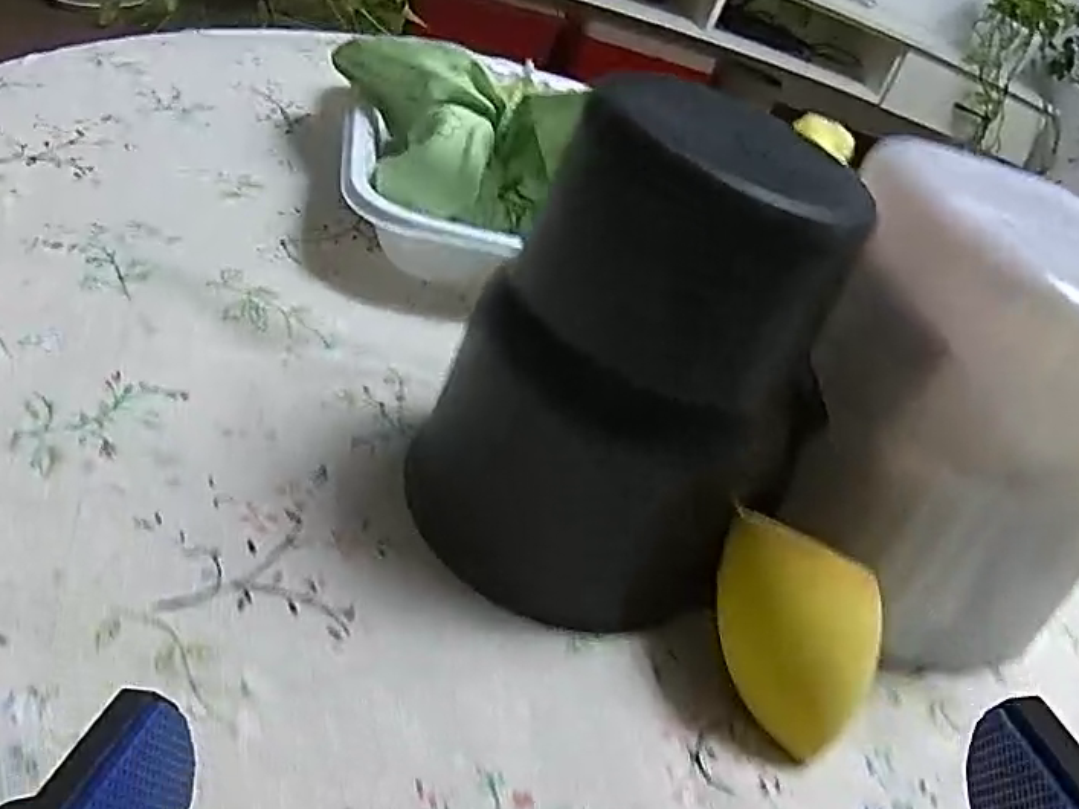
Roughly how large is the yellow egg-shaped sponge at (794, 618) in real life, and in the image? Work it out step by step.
Physical span ≈ 4.4 cm
Edges: (749, 716), (830, 544)
Span in pixels = √((830 − 749)² + (716 − 544)²) = 190 px
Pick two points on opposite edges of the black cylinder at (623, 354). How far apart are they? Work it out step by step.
Physical span ≈ 7.9 cm
Edges: (487, 287), (796, 441)
Span in pixels = √((796 − 487)² + (441 − 287)²) = 345 px
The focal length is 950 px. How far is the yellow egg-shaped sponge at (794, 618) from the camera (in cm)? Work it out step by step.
Depth = focal length × physical span ÷ span in pixels = 950 × 4.4 ÷ 190 = 22.0 cm
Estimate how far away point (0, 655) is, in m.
0.160
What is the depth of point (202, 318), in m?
0.263
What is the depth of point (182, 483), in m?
0.213
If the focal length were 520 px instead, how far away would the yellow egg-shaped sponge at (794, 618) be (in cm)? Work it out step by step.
Depth = focal length × physical span ÷ span in pixels = 520 × 4.4 ÷ 190 = 12.0 cm
